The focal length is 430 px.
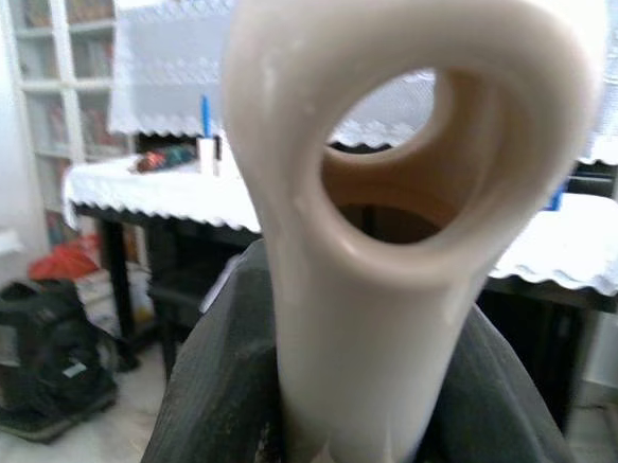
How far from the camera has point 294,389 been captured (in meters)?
0.059

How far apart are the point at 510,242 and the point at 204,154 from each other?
43.63 inches

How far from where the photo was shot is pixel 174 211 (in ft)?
3.496

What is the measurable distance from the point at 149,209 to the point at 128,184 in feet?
0.313

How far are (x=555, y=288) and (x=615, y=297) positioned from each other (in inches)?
3.29

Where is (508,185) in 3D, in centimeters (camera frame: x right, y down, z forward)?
(2.8, -0.6, 6.1)

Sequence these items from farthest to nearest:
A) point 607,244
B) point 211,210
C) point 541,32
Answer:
point 211,210 > point 607,244 > point 541,32

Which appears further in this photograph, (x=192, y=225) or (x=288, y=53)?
(x=192, y=225)

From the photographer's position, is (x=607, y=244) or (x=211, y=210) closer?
(x=607, y=244)

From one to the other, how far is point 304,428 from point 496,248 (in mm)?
38

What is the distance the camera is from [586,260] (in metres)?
0.720

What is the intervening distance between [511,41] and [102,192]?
126.9 cm

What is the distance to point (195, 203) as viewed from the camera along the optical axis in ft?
3.393

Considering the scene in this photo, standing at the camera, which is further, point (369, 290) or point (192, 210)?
point (192, 210)

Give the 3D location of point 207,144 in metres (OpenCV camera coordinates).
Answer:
(-0.262, -0.225, 1.099)

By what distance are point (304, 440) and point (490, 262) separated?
37mm

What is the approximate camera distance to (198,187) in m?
1.022

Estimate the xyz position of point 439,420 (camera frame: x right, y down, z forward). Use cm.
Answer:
(1.9, 2.7, 6.1)

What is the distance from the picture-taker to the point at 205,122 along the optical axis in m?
1.118

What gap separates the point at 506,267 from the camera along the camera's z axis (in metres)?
0.772

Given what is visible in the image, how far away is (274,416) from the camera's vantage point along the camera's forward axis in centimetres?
6.0

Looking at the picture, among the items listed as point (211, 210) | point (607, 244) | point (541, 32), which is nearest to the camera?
point (541, 32)

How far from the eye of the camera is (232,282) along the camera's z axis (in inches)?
2.90
